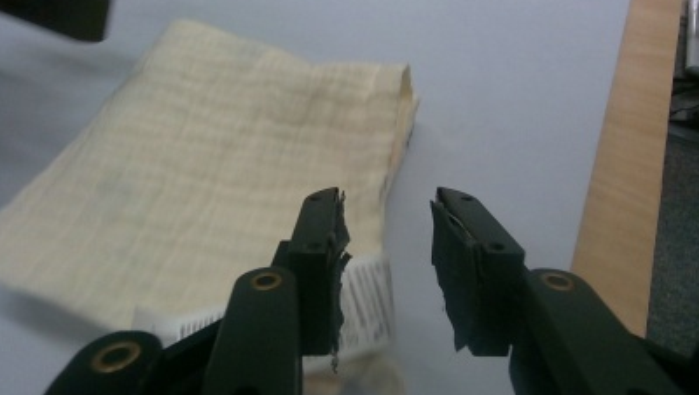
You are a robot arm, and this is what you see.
the cloth at (203, 198) depth estimate: 18 cm
point (165, 69) depth estimate: 22 cm
point (451, 254) depth estimate: 9 cm
